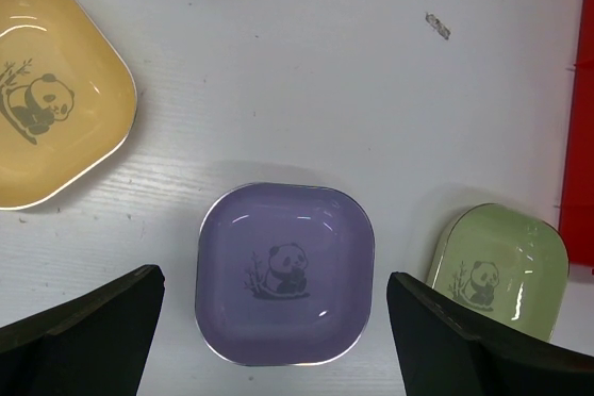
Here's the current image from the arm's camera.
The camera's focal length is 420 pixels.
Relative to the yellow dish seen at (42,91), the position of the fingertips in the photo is lower.
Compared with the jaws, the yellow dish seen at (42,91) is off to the left.
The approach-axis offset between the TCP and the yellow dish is 191 mm.
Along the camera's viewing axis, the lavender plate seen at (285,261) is 359 mm out.
